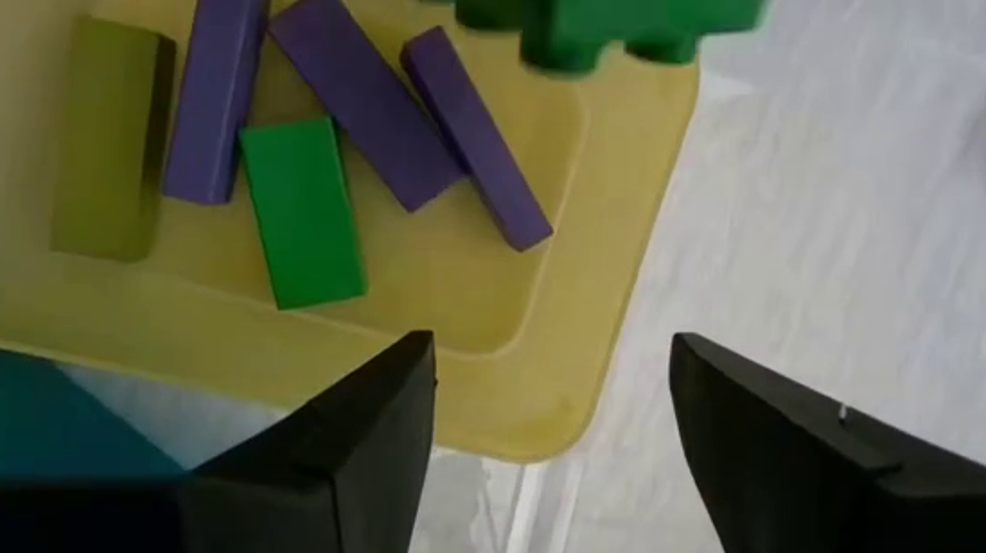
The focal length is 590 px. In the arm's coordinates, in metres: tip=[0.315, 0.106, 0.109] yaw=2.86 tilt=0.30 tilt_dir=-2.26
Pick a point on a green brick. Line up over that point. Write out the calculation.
Green brick: at (302, 209)
Going straight down, the gripper lands at: (486, 288)
Error right in the image ≈ -0.062 m
Error up in the image ≈ 0.029 m
Image right, in the arm's axes = (cos(yaw), sin(yaw)) = (cos(2.86), sin(2.86)) = (-0.961, 0.278)
Image up, in the arm's axes = (-sin(yaw), cos(yaw)) = (-0.278, -0.961)
Move = error right × image right + error up × image up = -0.062 × (-0.961, 0.278) + 0.029 × (-0.278, -0.961) = (0.052, -0.045) m
Goal = tip + move = (0.315, 0.106) + (0.052, -0.045) = (0.367, 0.061) m
Length of the move = √(0.052² + (-0.045)²) = 0.069 m
Lined up to begin with (within 0.02 m)? 0.069 ≥ 0.02, so no
